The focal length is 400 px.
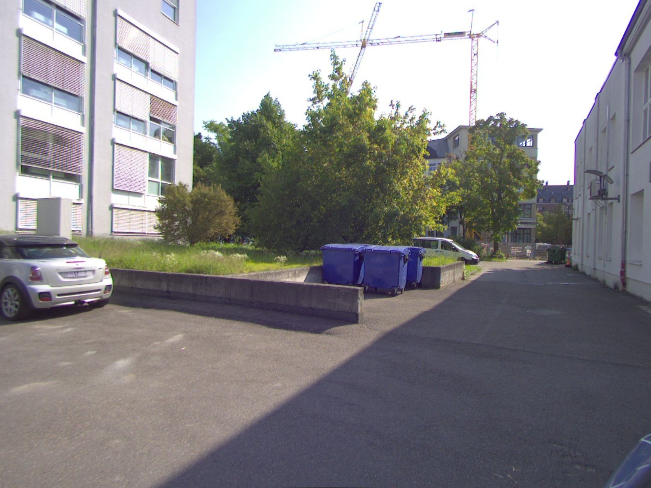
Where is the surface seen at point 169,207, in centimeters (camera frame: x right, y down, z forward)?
(-729, -164, 1886)

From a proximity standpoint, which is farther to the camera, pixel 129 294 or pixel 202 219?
pixel 202 219

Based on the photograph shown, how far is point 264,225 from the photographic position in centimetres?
1746

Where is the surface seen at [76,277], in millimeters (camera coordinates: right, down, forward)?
(-4517, 590, 7375)

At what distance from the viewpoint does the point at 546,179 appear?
4053 centimetres

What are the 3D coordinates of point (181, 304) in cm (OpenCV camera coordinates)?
(-280, 113, 786)

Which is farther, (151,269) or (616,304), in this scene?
(616,304)

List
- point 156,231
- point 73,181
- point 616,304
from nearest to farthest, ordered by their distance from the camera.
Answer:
point 616,304
point 73,181
point 156,231

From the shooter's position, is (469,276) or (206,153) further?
(206,153)

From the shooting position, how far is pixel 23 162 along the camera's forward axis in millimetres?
15927

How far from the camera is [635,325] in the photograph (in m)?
7.87

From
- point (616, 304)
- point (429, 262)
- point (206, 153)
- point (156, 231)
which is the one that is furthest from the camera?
point (206, 153)

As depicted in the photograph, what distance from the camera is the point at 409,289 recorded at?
40.5 ft

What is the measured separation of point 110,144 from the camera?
64.7 feet

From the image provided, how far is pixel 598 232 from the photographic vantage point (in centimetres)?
1931

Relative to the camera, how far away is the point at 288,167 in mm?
17244

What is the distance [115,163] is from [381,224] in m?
13.4

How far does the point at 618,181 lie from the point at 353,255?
11757mm

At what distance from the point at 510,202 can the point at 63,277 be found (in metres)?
39.2

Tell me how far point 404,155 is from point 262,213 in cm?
681

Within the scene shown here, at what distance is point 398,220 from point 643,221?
9.12m

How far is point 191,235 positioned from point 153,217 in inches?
194

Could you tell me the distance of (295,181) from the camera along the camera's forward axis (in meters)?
17.0
